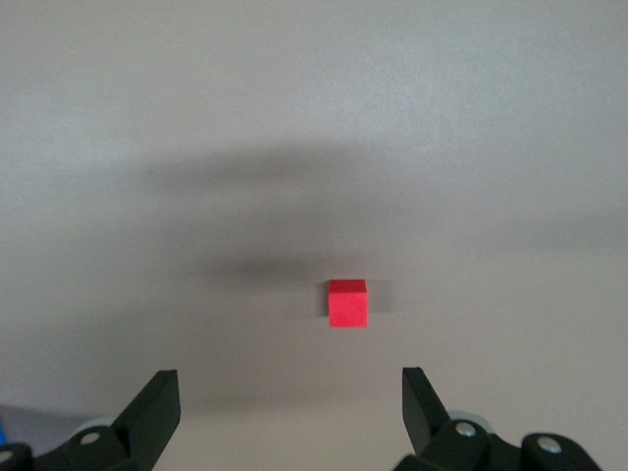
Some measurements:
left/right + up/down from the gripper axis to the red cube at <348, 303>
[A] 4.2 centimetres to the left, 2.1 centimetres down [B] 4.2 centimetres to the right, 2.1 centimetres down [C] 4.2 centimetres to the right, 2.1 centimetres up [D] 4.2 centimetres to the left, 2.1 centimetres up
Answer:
B
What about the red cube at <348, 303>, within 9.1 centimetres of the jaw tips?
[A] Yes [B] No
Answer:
B
